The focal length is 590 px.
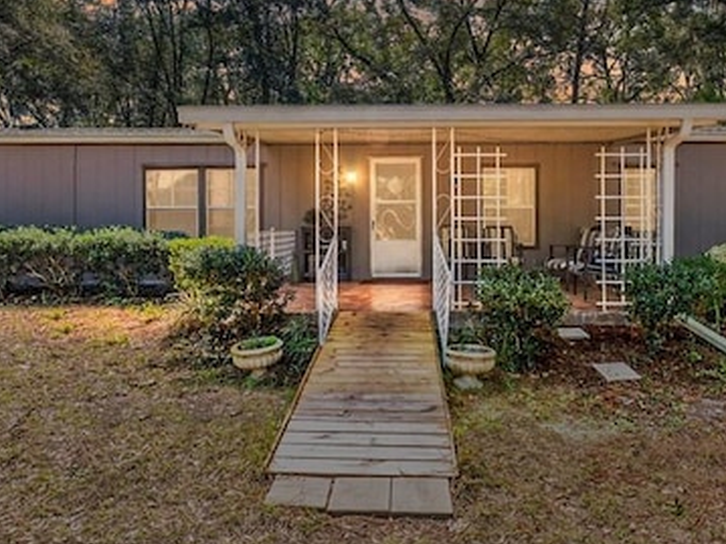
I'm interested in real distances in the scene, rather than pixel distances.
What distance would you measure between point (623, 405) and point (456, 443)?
1774 mm

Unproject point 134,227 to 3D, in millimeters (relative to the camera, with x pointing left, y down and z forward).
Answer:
(3846, -797, 10386)

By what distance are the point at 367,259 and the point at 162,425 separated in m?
5.48

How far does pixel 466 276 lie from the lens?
9.36m

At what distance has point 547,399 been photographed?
544 cm

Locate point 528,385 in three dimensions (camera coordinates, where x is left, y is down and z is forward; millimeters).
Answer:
(-1627, 1082, 5789)

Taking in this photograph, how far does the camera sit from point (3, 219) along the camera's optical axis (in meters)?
10.6

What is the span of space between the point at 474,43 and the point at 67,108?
1438 centimetres

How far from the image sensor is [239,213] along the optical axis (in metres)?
7.16

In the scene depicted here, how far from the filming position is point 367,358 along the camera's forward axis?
20.1 ft

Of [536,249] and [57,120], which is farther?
[57,120]

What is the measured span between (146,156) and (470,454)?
8053 millimetres

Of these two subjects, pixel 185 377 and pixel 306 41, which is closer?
pixel 185 377

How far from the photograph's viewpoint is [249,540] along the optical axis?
3441mm

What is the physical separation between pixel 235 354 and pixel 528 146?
20.2ft

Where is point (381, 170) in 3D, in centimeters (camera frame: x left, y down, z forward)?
(-33, -173, 991)

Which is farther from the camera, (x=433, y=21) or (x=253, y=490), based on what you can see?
(x=433, y=21)

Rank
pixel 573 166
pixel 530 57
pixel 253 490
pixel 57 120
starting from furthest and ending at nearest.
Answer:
pixel 57 120 > pixel 530 57 > pixel 573 166 > pixel 253 490

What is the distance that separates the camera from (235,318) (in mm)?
6913

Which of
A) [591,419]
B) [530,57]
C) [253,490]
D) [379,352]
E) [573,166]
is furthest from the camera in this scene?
[530,57]

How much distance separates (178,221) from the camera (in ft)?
34.2

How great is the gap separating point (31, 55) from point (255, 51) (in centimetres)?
683

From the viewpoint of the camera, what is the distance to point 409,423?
4.78 meters
